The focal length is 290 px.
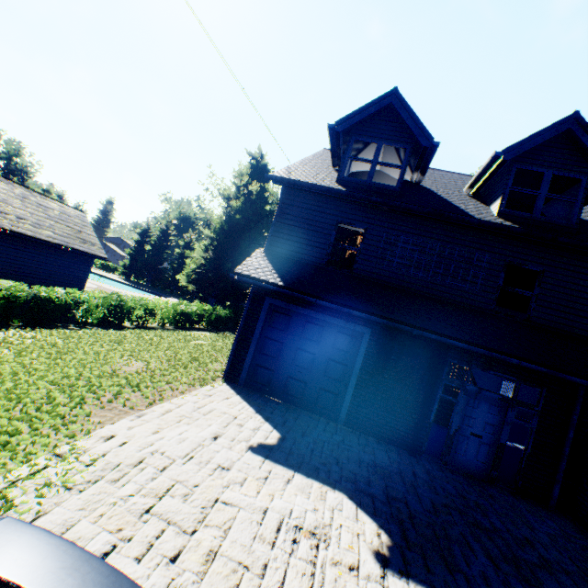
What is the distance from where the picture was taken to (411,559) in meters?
4.12

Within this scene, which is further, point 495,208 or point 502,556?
point 495,208

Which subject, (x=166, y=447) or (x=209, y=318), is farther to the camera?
(x=209, y=318)

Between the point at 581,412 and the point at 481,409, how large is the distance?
233 centimetres

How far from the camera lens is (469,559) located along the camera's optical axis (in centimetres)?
453

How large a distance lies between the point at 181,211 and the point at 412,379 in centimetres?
7308

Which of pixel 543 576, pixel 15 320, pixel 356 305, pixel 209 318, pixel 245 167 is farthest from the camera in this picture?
pixel 245 167

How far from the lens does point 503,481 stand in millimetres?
8336

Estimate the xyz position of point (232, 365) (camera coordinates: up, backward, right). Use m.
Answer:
(-2.34, -9.65, -2.01)

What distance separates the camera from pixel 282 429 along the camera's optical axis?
7.14 m

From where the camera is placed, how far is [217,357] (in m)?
11.6

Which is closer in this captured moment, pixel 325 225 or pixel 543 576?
pixel 543 576

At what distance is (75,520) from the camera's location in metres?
3.29

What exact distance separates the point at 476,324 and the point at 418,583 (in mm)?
6000

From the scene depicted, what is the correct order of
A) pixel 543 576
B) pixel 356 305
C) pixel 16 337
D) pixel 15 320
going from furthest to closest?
pixel 15 320 > pixel 16 337 > pixel 356 305 > pixel 543 576

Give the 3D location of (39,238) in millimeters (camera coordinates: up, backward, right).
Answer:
(2644, -13984, -12127)

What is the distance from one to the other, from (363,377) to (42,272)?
16319mm

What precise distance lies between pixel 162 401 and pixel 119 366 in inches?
127

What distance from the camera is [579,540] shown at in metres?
6.27

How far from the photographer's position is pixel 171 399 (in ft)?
22.8

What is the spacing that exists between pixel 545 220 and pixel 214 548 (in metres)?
11.0

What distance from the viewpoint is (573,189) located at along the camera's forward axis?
29.6 feet

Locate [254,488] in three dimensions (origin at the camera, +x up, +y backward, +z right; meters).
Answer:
(-3.04, -4.60, -0.61)
